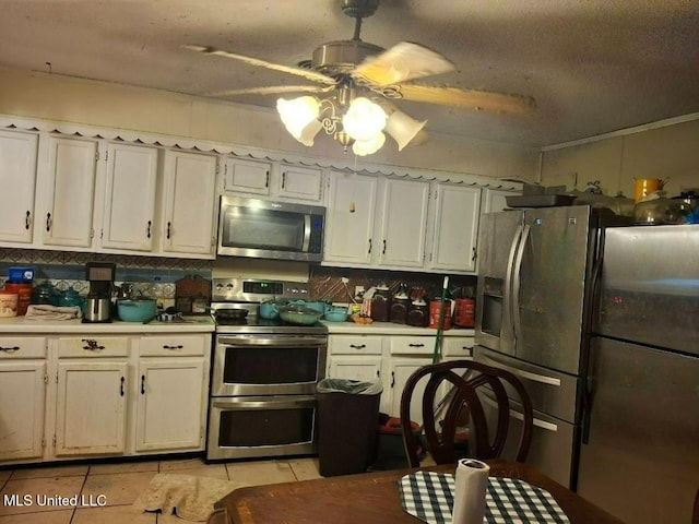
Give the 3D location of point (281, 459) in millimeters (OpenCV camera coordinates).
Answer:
(-450, 1299, 3346)

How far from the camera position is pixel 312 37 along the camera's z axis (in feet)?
7.65

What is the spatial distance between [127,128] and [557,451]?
10.6 feet

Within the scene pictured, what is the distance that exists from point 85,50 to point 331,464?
2.74m

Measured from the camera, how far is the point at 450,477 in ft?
5.12

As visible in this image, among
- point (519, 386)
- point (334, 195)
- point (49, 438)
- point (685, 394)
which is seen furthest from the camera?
point (334, 195)

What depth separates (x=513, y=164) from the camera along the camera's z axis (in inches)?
167

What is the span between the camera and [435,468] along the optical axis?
1640mm

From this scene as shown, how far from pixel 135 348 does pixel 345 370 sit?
1.35 m

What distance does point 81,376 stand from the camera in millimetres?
2957

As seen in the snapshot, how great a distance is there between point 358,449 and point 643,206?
2.11 meters

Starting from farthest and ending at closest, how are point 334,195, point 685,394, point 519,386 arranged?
point 334,195, point 685,394, point 519,386

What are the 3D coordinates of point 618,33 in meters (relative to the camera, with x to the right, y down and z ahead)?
(1.10, -0.93, 2.07)

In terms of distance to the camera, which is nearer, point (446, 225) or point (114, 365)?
point (114, 365)

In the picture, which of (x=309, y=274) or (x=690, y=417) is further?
(x=309, y=274)

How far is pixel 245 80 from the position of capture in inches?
119

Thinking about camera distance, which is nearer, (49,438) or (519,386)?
(519,386)

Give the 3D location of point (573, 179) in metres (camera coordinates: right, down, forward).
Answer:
(1.75, -0.64, 3.96)

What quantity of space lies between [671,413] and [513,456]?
1095mm

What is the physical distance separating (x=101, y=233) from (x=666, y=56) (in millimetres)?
3192

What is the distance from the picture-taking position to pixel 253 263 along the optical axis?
148 inches

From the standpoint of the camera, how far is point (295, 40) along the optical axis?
2.38 m

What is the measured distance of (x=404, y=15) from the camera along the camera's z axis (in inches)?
80.1
